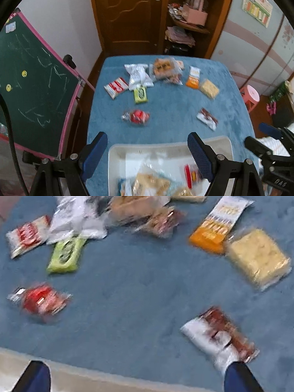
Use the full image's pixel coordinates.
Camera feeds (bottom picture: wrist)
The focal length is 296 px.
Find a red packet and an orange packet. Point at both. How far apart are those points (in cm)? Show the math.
Red packet: pixel (40, 300), depth: about 37.8 cm
Orange packet: pixel (219, 225), depth: about 41.6 cm
Gap across the image: about 27.1 cm
Depth gap = 41.6 - 37.8 = 3.8 cm
Total distance = sqrt(gap across the image^2 + depth gap^2) = sqrt(27.1^2 + 3.8^2) = 27.4 cm
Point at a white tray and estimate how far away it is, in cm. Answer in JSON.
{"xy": [83, 389], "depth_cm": 30.3}
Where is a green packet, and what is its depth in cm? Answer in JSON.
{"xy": [66, 254], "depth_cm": 43.2}
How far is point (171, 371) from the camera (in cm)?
32.8
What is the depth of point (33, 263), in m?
0.452
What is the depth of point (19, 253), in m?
0.459
